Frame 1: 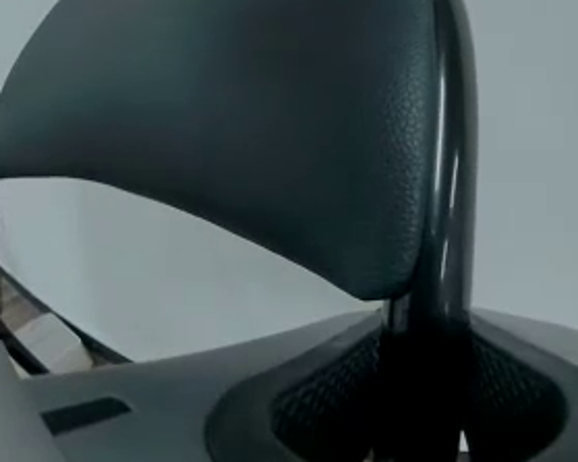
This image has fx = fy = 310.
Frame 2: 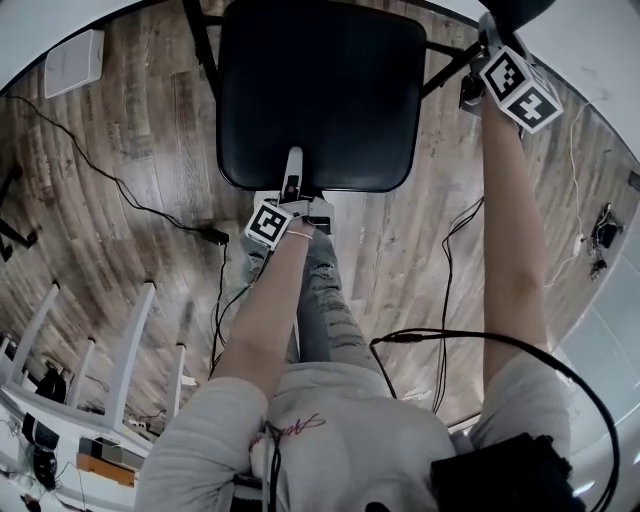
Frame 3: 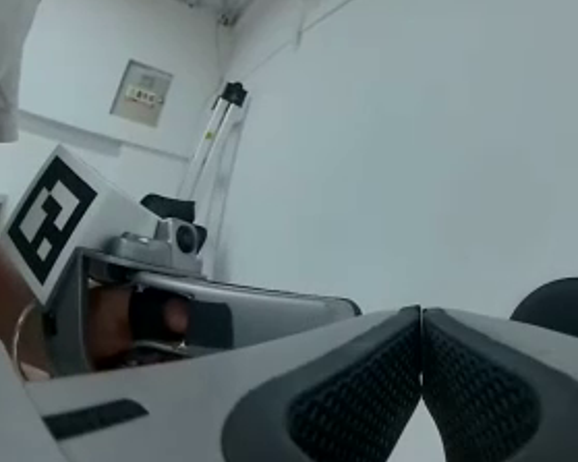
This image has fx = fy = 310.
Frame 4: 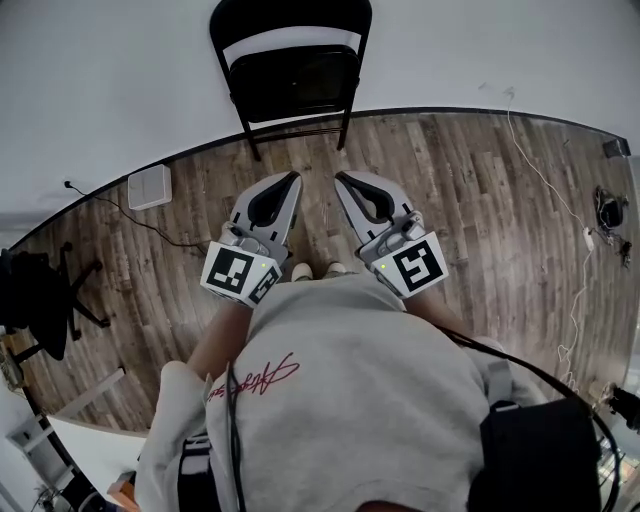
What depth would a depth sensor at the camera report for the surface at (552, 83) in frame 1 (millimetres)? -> 162
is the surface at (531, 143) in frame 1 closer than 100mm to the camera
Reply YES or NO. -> NO.
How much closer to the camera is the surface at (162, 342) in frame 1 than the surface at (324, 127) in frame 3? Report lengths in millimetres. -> 711
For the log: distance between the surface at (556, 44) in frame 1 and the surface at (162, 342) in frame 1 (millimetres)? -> 595
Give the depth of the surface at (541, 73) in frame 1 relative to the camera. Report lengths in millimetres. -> 163
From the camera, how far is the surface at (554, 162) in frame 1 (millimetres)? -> 184
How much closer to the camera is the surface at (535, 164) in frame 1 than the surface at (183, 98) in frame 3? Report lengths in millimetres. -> 2709
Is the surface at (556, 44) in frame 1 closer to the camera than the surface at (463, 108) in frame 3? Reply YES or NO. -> YES.
